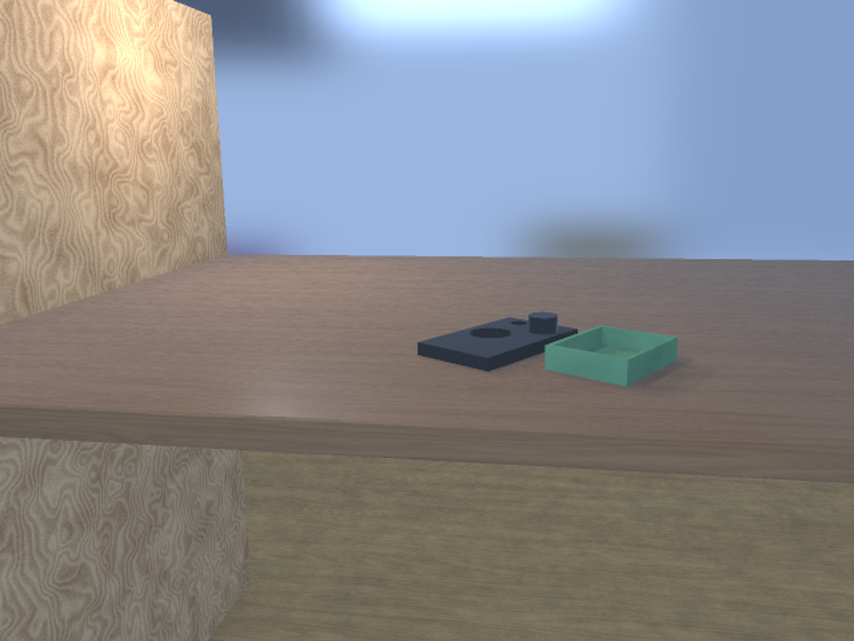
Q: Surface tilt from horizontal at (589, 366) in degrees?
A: About 90°.
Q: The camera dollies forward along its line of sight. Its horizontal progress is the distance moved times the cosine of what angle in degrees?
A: About 13°.
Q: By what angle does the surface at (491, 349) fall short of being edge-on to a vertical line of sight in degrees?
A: About 88°.
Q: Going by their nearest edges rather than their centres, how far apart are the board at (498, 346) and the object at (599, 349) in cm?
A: About 3.2 cm.
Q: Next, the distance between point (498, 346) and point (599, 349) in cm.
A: About 10.7 cm.
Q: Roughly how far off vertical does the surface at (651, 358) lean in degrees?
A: About 1°.
